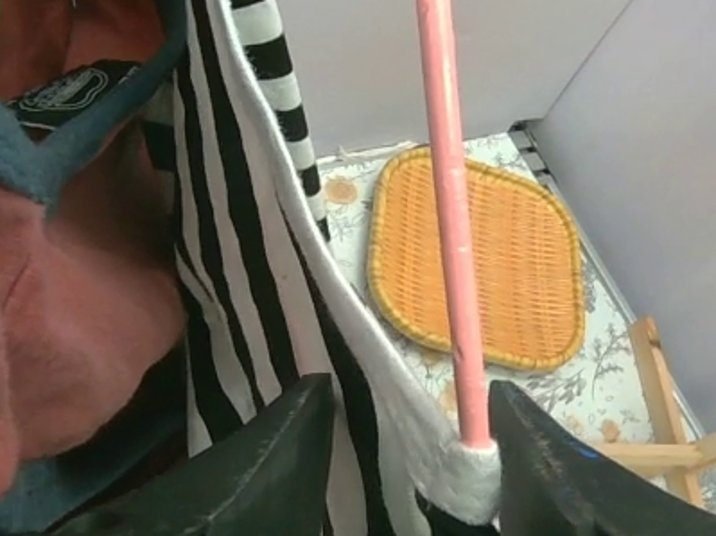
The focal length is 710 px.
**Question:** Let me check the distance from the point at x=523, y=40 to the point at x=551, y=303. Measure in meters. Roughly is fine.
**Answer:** 0.23 m.

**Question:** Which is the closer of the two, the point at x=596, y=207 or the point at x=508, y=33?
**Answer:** The point at x=508, y=33.

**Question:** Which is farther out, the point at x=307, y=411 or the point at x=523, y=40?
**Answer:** The point at x=523, y=40.

